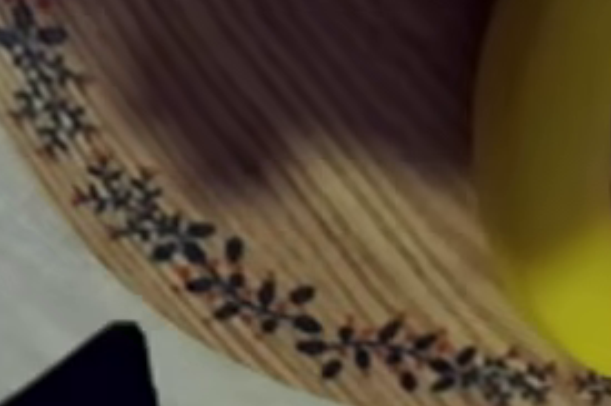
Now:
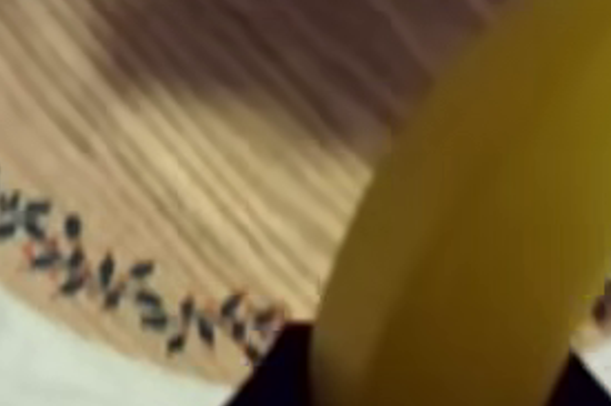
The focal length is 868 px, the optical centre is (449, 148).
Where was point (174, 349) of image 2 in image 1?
[329, 375]
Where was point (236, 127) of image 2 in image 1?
[406, 150]
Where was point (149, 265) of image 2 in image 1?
[311, 289]
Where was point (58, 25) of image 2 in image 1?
[231, 44]
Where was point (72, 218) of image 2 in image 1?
[234, 241]
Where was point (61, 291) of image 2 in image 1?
[216, 315]
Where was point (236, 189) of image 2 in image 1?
[402, 213]
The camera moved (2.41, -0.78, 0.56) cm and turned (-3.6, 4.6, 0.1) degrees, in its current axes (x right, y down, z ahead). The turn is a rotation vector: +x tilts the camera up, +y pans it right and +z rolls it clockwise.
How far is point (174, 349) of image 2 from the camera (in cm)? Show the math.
Match in image 1: (329, 375)
Lens distortion: too large to triangulate
Depth by eye ~ 23.0 cm
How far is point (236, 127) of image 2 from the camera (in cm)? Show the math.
Match in image 1: (406, 150)
Lens distortion: small
Corrected for the turn = (406, 150) rotated by (3.6, -4.6, -0.1) degrees = (335, 95)
Disparity in x = 335 - 236 = 99 px
Pixels from centre = 335 - 449 = -114 px
Depth = (focal length * move right - pixels from centre * move ahead) / disparity = (868 * 2.41 - (-114) * 0.56) / 99 = (2091.88 - (-63.84)) / 99 = 2155.72 / 99 = 21.8 cm
